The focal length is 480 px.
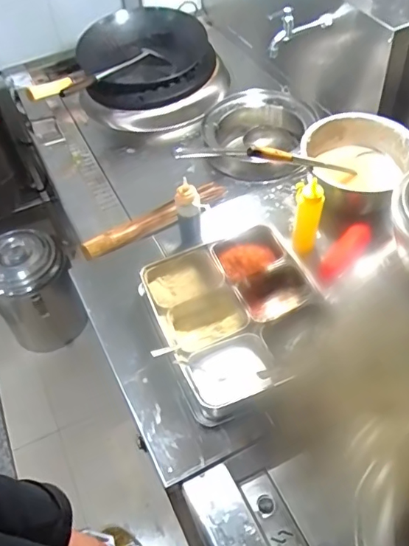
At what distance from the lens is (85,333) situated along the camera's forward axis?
1677 millimetres

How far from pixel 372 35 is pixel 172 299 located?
0.898 m

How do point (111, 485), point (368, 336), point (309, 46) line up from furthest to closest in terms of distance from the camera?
1. point (111, 485)
2. point (309, 46)
3. point (368, 336)

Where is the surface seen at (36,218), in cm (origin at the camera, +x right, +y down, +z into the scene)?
(-69.1, -22.1, 201.2)

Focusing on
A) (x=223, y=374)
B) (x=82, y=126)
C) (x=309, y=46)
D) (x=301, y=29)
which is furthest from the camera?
(x=82, y=126)

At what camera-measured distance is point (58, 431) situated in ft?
5.041

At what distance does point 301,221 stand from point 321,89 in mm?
620

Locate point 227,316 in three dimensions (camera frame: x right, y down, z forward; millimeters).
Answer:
(41, 78, 870)

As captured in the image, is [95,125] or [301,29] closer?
[301,29]

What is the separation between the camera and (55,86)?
1.184 metres

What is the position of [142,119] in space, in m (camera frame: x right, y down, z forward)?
(-0.166, -0.411, 1.317)

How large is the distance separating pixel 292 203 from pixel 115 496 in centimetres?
108.0

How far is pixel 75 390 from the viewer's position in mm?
1612

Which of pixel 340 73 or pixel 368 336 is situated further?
pixel 340 73

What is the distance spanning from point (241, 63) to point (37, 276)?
915 mm

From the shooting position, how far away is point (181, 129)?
1.317m

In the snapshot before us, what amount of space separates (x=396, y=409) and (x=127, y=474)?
0.976 metres

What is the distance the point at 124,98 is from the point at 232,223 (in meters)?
0.495

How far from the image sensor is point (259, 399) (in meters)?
0.780

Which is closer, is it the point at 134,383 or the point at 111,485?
the point at 134,383

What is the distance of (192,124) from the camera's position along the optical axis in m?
1.310

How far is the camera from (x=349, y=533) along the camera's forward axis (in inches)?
28.39

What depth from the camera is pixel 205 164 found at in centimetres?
121.8
